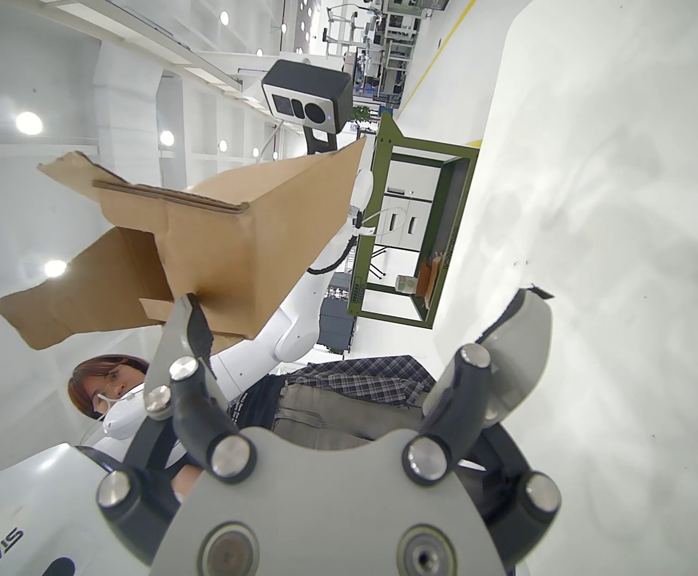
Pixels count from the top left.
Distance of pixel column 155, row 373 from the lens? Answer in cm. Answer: 9 centimetres
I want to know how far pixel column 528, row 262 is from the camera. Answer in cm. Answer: 30 centimetres
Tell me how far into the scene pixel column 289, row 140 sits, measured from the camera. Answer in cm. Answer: 663 centimetres
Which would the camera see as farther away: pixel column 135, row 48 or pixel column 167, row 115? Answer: Pixel column 167, row 115
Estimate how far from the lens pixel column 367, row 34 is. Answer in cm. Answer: 409 centimetres
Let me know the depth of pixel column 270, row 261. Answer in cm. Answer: 14 centimetres
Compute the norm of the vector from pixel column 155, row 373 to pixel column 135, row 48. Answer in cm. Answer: 530 centimetres
